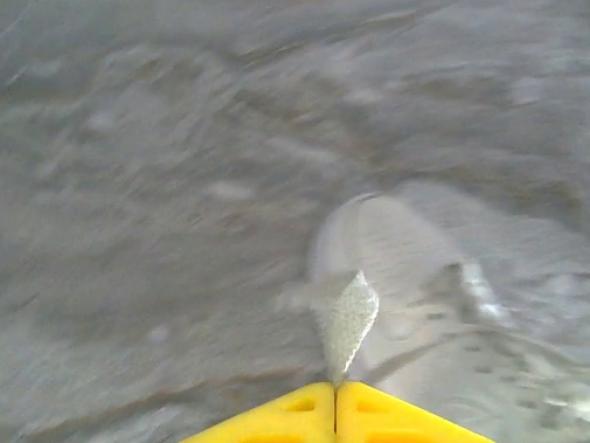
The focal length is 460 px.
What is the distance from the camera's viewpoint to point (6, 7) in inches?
15.76

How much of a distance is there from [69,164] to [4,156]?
1.72 inches

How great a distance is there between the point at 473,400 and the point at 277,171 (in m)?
0.216

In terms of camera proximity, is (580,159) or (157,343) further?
(580,159)

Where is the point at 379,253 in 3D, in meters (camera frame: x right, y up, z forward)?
(0.052, -0.020, 0.282)

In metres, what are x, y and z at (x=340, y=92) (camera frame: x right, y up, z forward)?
(0.041, 0.114, 0.408)

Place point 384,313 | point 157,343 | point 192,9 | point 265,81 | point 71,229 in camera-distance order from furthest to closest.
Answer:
point 192,9 → point 265,81 → point 71,229 → point 157,343 → point 384,313

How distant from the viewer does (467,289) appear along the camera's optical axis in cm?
25.6

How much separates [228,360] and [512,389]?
16.9 cm

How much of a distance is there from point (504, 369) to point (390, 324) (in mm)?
67

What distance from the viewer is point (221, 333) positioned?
0.990 feet

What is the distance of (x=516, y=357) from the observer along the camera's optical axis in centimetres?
22.4

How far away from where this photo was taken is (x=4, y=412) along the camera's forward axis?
267 mm

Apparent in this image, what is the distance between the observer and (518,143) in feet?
1.352

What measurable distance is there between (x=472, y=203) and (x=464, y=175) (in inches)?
1.08

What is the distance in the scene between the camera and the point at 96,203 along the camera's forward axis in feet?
1.085

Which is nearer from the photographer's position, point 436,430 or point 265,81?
point 436,430

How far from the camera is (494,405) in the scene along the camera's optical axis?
222 millimetres

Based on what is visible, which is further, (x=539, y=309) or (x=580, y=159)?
(x=580, y=159)

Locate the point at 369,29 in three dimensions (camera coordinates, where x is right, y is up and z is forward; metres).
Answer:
(0.074, 0.188, 0.451)

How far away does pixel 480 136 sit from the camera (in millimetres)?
409

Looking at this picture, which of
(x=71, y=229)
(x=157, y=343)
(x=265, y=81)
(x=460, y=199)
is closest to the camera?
(x=157, y=343)

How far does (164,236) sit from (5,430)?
143 millimetres
